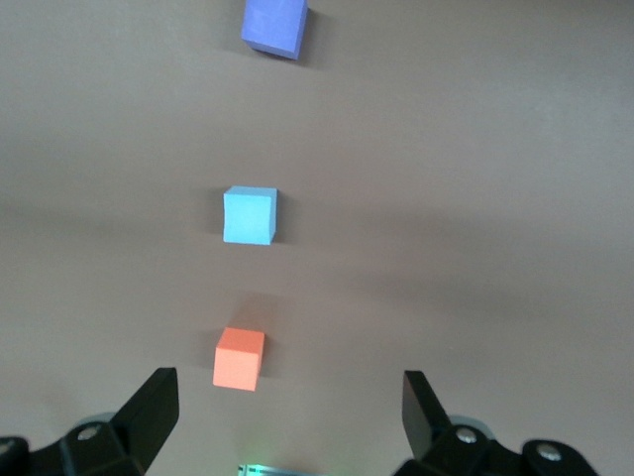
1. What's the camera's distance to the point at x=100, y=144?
20.0 inches
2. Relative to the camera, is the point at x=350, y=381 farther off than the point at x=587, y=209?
yes
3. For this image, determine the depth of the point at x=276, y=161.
20.2 inches
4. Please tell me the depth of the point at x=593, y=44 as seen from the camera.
18.5 inches
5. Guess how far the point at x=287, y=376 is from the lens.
24.2 inches
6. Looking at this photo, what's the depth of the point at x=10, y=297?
22.7 inches
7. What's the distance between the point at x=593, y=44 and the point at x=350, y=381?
22.5 inches
